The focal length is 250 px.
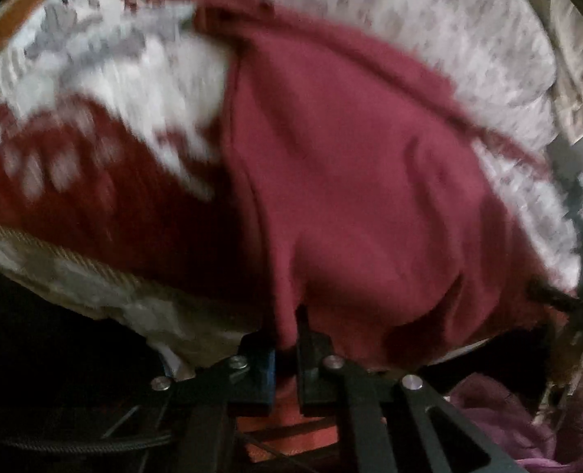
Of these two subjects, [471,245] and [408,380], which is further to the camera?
[471,245]

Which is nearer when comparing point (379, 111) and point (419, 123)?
point (379, 111)

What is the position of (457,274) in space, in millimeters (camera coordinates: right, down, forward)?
(132, 29, 167)

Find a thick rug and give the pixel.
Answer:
[85,108]

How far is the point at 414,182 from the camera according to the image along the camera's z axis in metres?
0.181

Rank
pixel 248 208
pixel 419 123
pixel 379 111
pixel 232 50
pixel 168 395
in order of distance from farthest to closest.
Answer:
pixel 419 123 → pixel 379 111 → pixel 232 50 → pixel 248 208 → pixel 168 395

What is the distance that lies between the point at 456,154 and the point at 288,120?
21.8 centimetres

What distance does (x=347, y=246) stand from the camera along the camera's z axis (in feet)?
0.449

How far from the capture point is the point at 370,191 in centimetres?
15.9

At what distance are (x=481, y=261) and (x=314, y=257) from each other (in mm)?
178

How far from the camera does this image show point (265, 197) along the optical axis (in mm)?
126

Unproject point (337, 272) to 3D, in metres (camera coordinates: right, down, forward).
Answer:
(0.024, 0.019, 0.129)

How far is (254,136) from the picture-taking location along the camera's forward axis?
0.138 m

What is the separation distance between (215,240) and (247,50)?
5.80 inches

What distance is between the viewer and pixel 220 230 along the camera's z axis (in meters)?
0.134

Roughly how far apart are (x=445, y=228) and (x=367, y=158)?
3.29 inches

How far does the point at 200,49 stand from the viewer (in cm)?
16.1

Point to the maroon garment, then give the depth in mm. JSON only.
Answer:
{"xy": [350, 169], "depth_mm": 156}

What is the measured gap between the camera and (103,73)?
11.0 cm
